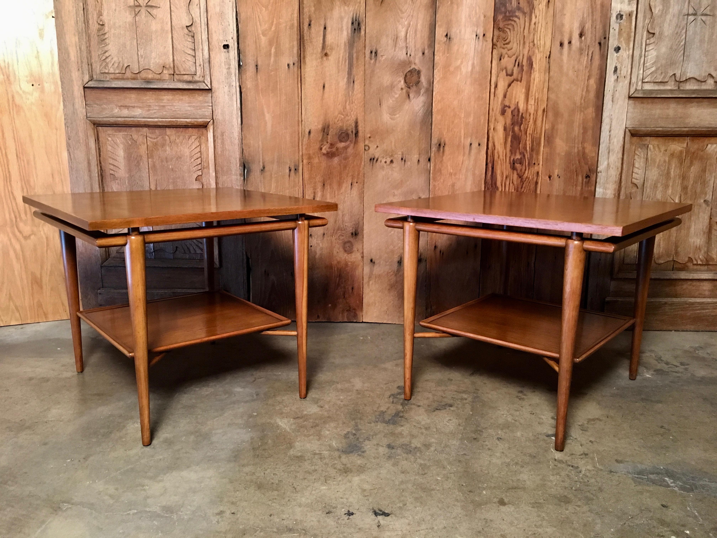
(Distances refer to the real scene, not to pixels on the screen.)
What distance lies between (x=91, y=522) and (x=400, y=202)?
4.42 ft

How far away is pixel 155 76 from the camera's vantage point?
275cm

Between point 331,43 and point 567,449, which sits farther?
point 331,43

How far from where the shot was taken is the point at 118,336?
6.28 ft

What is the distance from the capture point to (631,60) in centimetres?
265

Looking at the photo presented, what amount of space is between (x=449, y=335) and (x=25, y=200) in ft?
5.32

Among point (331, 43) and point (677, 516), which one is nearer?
point (677, 516)

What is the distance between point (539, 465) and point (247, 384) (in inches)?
43.9

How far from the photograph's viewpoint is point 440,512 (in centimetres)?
148

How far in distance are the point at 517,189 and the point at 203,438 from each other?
1.88 meters

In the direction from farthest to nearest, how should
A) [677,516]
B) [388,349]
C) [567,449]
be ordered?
[388,349] → [567,449] → [677,516]

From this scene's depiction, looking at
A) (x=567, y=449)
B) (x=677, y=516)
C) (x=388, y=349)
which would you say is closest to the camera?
(x=677, y=516)

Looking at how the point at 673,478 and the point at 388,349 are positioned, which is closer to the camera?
the point at 673,478

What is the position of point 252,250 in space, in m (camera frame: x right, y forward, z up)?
(-0.55, 2.96, 0.10)

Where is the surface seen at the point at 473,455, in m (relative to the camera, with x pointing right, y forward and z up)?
(0.35, 1.74, -0.57)

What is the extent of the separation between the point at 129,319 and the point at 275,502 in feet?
3.17

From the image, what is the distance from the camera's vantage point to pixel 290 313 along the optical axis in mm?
3035

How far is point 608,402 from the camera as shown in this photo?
6.91 feet

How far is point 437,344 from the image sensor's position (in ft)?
8.87

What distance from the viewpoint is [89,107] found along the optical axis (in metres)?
2.76

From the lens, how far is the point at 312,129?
110 inches

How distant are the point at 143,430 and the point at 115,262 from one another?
1.44 m

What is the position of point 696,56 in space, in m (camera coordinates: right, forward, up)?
(1.57, 2.64, 0.98)
